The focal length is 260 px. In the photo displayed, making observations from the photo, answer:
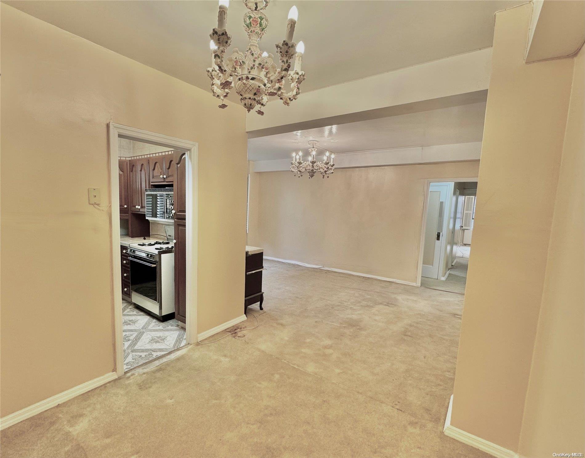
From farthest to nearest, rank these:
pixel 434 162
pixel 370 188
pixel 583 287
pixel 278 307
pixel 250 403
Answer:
pixel 370 188
pixel 434 162
pixel 278 307
pixel 250 403
pixel 583 287

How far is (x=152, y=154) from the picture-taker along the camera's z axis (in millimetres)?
4121

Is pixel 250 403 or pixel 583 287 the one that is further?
pixel 250 403

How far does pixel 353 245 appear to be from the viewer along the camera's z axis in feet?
20.7

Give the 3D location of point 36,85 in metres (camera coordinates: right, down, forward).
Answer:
(-1.70, -0.95, 1.74)

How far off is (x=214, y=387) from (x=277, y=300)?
224 centimetres

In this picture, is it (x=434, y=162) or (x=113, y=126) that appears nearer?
(x=113, y=126)

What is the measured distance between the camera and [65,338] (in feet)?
6.46

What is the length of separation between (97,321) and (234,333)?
1.45m

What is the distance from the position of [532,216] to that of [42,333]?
3.33m

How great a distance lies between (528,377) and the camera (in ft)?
5.24

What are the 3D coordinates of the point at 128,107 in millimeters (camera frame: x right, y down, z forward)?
(-1370, -1016, 2184)

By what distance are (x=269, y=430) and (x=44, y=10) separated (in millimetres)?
3096

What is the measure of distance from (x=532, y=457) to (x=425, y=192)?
182 inches

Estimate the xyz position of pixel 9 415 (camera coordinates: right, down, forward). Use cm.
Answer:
(-189, 125, 175)

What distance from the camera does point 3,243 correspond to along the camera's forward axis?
5.49 ft

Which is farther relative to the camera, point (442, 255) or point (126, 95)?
point (442, 255)

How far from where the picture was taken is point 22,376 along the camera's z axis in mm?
1791

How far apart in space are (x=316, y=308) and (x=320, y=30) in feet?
11.5

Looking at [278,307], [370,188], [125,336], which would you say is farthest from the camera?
[370,188]

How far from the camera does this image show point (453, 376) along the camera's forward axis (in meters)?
2.50

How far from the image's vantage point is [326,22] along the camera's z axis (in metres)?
1.64

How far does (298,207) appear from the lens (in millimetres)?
7195
